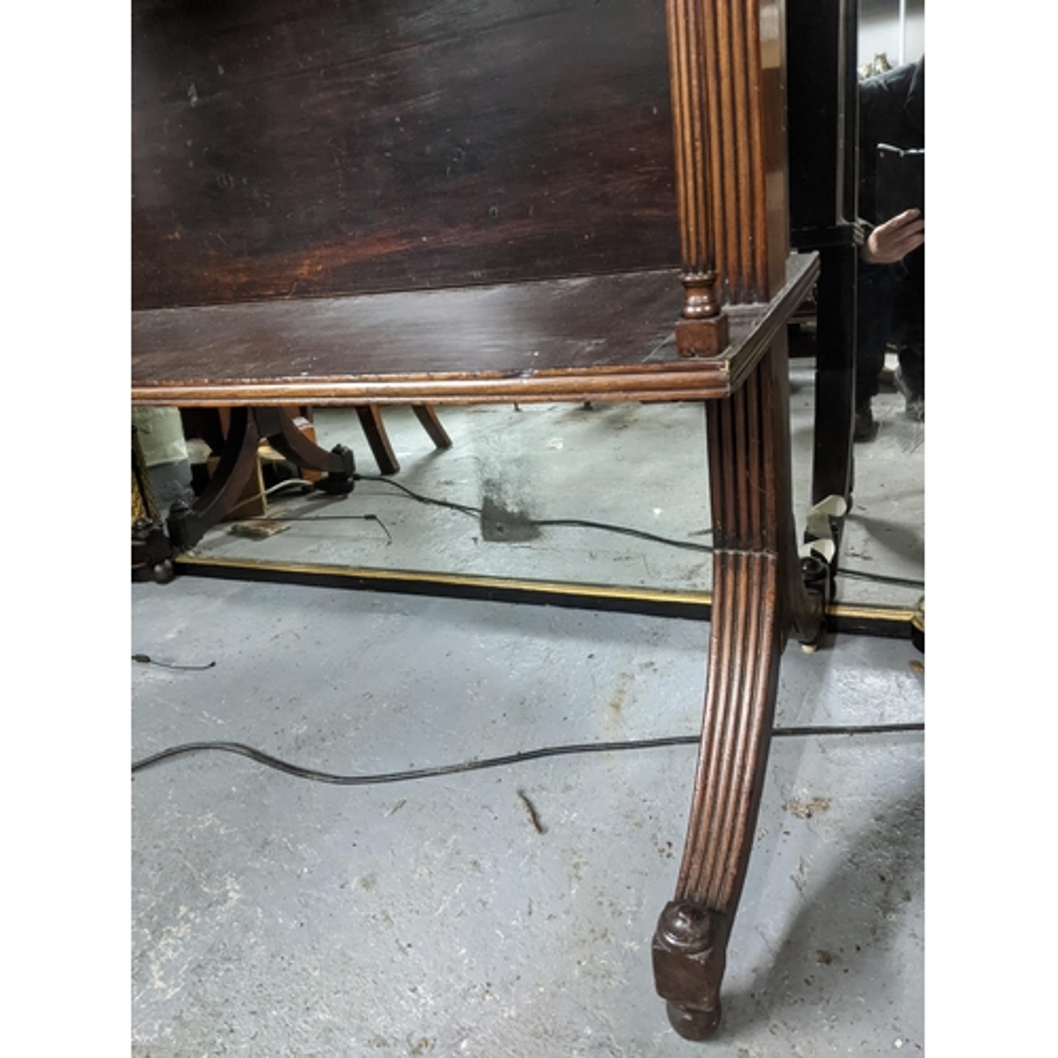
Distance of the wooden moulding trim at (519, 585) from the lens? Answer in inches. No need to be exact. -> Somewhere near 62 in.
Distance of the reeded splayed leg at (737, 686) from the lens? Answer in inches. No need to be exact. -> Somewhere near 41 in.
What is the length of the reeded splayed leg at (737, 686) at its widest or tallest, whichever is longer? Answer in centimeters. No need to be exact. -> 60 cm, roughly.
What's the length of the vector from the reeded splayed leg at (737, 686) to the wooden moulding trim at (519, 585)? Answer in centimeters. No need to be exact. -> 57 cm
